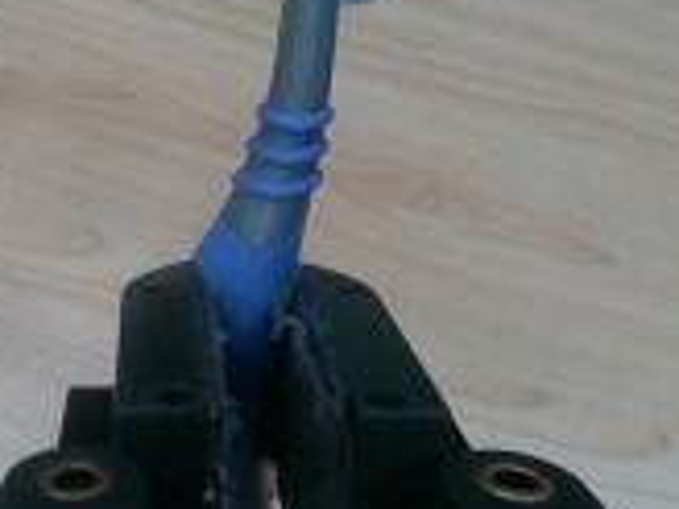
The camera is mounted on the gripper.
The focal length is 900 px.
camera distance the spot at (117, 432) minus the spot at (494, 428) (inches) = -7.1
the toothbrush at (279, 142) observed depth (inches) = 3.7
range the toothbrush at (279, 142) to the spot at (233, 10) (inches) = 10.6
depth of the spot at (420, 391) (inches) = 3.2
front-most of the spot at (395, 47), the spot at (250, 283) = spot at (250, 283)
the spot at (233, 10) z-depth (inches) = 13.7
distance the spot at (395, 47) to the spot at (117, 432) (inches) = 11.5
